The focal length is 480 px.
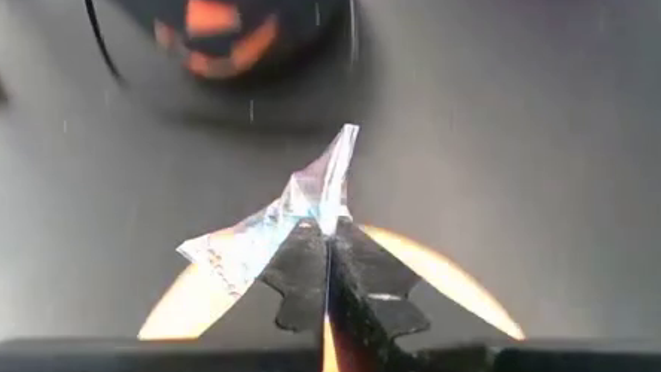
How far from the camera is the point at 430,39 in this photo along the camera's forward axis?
12.56 inches

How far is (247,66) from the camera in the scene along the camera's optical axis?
29.7 centimetres

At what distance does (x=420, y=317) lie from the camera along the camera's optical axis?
65 millimetres

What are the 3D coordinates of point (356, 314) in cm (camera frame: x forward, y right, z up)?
(7.7, 0.4, -2.0)

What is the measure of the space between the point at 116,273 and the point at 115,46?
0.181 meters

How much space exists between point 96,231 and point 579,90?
0.316m

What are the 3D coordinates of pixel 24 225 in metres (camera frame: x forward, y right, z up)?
(0.327, -0.219, -0.029)

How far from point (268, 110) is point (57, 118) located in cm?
17.1

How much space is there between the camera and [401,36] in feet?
1.062

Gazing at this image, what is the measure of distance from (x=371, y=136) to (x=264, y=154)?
7.0 centimetres

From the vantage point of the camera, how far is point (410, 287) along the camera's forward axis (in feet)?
0.240

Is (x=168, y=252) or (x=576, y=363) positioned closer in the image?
(x=576, y=363)

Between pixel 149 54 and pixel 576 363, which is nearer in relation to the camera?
pixel 576 363

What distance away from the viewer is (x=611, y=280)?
260 millimetres

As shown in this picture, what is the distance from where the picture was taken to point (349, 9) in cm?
33.7

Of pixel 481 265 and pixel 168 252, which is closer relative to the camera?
pixel 481 265

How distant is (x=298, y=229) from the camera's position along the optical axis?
0.315 feet

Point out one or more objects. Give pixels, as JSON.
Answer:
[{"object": "candy", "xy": [282, 216]}]
